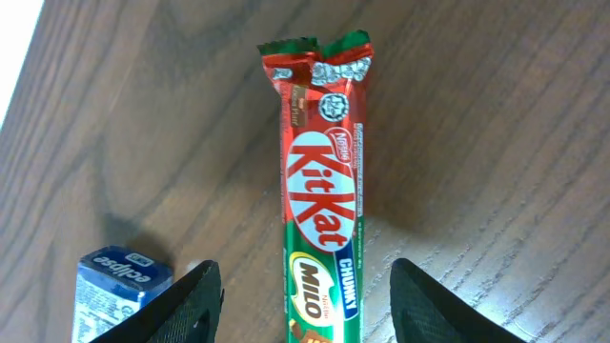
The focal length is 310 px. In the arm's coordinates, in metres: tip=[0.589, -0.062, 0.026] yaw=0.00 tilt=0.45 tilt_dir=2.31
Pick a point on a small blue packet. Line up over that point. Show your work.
Small blue packet: pixel (121, 277)
Where the gripper would land: (312, 268)
Offset right in the picture: about -0.086 m
Offset up in the picture: about -0.017 m
Picture right, in the arm's axes = (cos(yaw), sin(yaw)) = (cos(0.00), sin(0.00)) = (1.000, 0.000)
Picture up, in the arm's axes = (-sin(yaw), cos(yaw)) = (0.000, 1.000)
Move = offset right * picture right + offset up * picture up = -0.086 * (1.000, 0.000) + (-0.017) * (0.000, 1.000) = (-0.086, -0.017) m
Target = tip + move = (0.589, -0.062) + (-0.086, -0.017) = (0.503, -0.079) m
Distance to move = sqrt((-0.086)^2 + (-0.017)^2) = 0.088 m
Already lined up (within 0.02 m)? 0.088 >= 0.02, so no
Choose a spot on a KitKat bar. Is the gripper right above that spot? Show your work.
KitKat bar: pixel (316, 72)
Where the gripper would land: (312, 268)
Offset right in the picture: about 0.000 m
Offset up in the picture: about 0.065 m
Picture right, in the arm's axes = (cos(yaw), sin(yaw)) = (cos(0.00), sin(0.00)) = (1.000, 0.000)
Picture up, in the arm's axes = (-sin(yaw), cos(yaw)) = (0.000, 1.000)
Move = offset right * picture right + offset up * picture up = 0.000 * (1.000, 0.000) + 0.065 * (0.000, 1.000) = (0.000, 0.065) m
Target = tip + move = (0.589, -0.062) + (0.000, 0.065) = (0.589, 0.003) m
Distance to move = sqrt(0.000^2 + 0.065^2) = 0.065 m
Lined up (within 0.02 m)? 0.065 >= 0.02, so no
